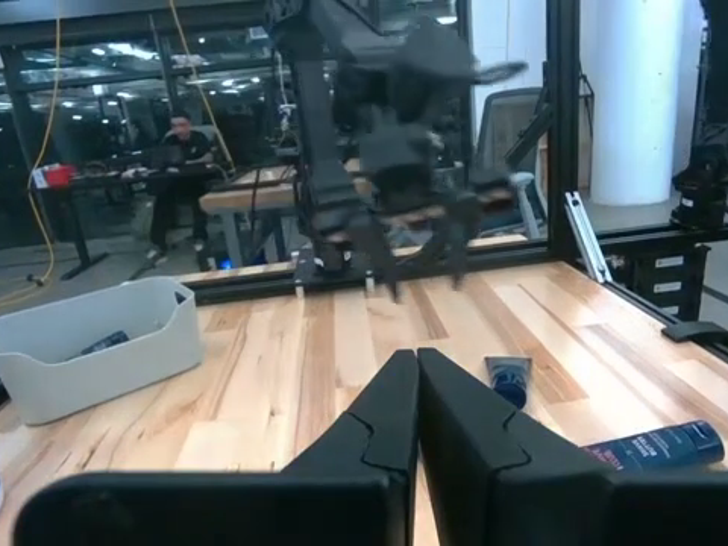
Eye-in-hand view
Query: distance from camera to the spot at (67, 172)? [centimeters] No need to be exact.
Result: Roughly 388 cm.
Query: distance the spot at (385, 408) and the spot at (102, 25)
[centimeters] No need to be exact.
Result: About 498 cm.
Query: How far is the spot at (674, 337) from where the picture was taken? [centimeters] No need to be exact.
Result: The spot at (674, 337) sits about 49 cm away.
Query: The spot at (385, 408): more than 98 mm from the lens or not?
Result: No.
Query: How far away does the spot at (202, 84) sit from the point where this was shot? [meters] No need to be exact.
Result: That's 4.02 m.
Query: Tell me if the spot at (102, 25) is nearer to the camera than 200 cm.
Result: No.
